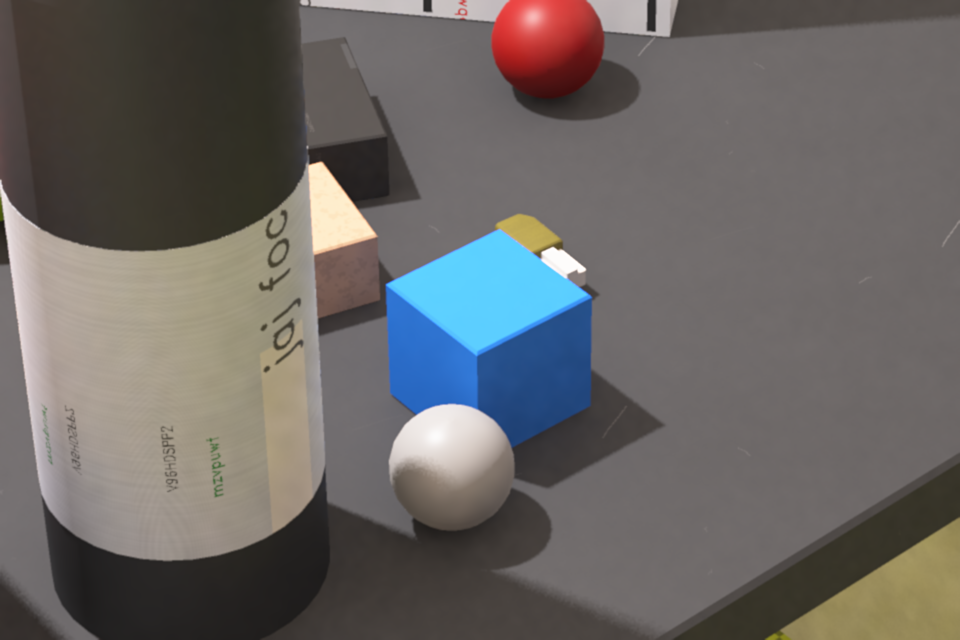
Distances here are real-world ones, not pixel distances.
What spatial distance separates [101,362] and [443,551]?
15.4 centimetres

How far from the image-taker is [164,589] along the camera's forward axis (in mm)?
935

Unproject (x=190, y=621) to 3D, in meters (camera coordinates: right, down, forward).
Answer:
(-0.088, 0.091, 0.943)

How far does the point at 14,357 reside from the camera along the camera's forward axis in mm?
1067

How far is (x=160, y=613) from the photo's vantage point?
0.941 m

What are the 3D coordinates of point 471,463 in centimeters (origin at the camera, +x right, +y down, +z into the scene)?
(-0.3, 4.5, 97.1)

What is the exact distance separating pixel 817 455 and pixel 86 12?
0.326 metres

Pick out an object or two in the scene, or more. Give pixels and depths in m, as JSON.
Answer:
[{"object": "cube", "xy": [491, 337], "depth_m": 0.996}]

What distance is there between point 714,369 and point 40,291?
271 millimetres

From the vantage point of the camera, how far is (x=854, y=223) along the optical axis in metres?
1.122

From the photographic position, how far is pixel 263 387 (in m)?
0.901

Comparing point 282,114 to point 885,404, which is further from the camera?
point 885,404

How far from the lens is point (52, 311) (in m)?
0.882

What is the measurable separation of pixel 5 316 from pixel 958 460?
33.1 centimetres

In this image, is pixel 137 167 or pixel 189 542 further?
pixel 189 542

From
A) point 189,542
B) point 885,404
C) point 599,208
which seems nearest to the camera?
point 189,542

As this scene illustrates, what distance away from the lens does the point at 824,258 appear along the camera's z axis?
1.106m

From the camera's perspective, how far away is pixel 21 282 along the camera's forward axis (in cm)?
89.0
